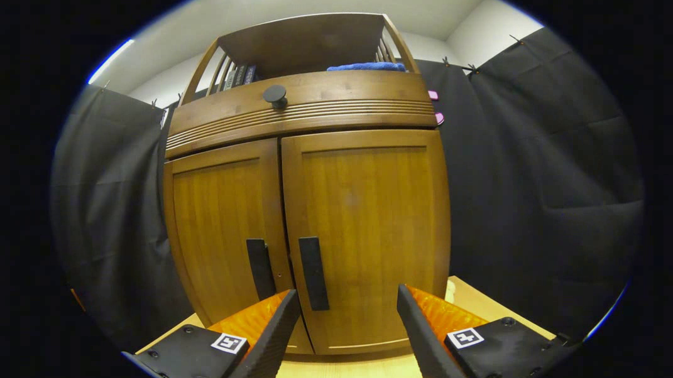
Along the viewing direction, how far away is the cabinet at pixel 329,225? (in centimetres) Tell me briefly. Looks like 30.9 cm.
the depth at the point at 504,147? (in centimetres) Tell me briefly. 77.5 cm or so.
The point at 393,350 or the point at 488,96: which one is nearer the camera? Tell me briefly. The point at 393,350.
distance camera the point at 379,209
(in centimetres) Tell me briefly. Estimated at 30.8 cm.
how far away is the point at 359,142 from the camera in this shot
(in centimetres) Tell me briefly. I'd estimate 31.0 cm.
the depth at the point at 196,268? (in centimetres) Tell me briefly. 30.7 cm, roughly.
